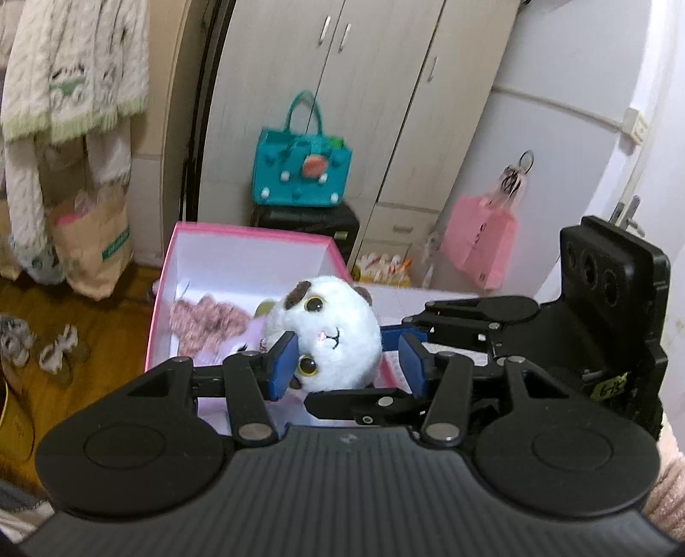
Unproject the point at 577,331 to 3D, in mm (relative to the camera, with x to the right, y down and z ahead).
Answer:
(139, 40, 153)

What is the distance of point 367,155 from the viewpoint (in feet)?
3.845

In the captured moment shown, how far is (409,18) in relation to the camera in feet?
2.850

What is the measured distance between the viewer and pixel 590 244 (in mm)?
131

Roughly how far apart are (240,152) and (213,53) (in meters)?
0.374

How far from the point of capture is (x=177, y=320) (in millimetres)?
329

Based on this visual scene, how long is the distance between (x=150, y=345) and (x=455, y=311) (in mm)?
231

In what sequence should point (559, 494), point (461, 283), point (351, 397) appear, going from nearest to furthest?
point (559, 494)
point (351, 397)
point (461, 283)

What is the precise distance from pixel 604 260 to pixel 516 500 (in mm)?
133

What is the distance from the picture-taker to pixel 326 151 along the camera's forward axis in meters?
0.937

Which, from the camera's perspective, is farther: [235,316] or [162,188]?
[162,188]

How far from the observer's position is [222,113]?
2.997 feet

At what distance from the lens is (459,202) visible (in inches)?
47.03

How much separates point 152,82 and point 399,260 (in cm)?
130.9

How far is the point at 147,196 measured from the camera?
1093 millimetres

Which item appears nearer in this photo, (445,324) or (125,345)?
(445,324)

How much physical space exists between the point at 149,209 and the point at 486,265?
4.345 feet

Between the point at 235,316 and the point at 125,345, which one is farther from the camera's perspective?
the point at 125,345

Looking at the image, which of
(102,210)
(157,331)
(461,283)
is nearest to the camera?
(157,331)

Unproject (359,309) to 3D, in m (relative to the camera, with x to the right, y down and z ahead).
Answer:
(0.007, 0.023, 0.167)

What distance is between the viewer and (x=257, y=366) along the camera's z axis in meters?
0.110

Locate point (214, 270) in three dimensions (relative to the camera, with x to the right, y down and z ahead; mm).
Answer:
(-173, 7, 399)

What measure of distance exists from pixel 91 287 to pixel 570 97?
1.760 metres
